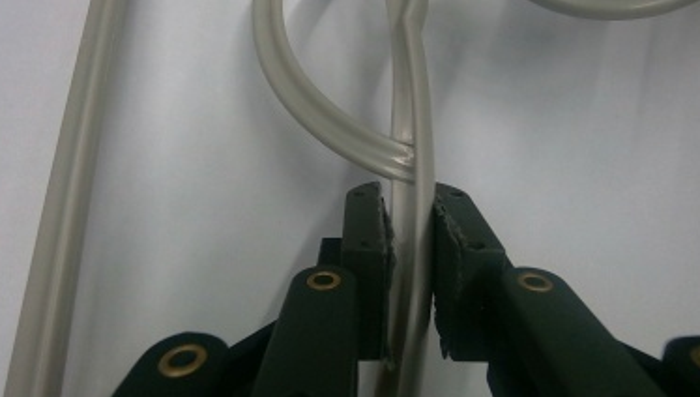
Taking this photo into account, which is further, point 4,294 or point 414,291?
point 4,294

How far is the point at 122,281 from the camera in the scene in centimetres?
12.0

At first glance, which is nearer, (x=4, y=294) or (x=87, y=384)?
(x=87, y=384)

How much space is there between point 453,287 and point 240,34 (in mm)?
127

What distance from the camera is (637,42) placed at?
0.150 meters

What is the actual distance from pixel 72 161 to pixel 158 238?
32 millimetres

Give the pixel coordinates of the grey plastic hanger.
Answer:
[330,120]

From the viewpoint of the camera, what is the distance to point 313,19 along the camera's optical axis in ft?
0.515

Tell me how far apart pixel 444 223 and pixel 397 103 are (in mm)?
32

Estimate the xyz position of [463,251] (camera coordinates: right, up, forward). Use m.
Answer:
(0.020, -0.009, 0.069)

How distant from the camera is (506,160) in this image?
132 millimetres

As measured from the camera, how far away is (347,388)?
0.158 ft

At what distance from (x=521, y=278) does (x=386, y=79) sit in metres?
0.099

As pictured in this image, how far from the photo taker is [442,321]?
0.255ft

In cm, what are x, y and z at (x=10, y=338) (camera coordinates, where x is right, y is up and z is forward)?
(-8.1, -3.3, 10.1)

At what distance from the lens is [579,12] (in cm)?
9.3

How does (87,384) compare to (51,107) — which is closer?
(87,384)

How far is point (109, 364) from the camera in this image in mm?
112
